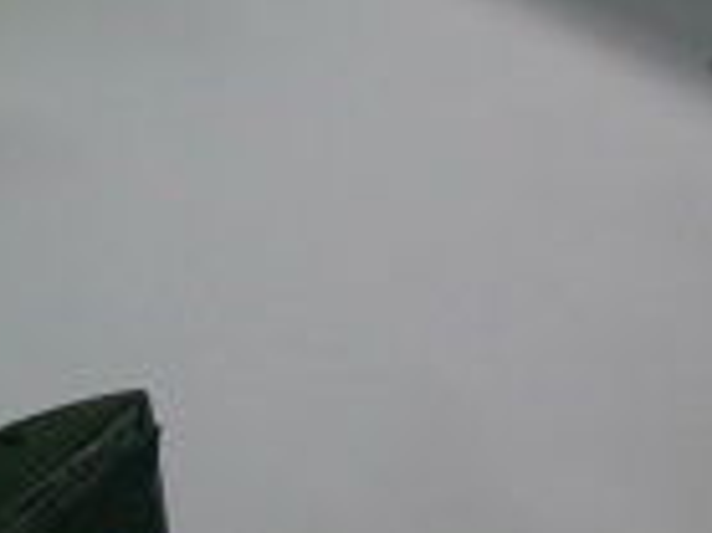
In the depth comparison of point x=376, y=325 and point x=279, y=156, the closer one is point x=376, y=325.
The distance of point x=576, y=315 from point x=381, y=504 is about 4.8 centimeters.
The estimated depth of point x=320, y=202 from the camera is 23.3 centimeters.
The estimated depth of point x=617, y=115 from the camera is 22.8 centimeters.
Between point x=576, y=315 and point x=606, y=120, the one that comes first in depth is point x=576, y=315.
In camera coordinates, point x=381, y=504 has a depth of 18.3 centimeters.
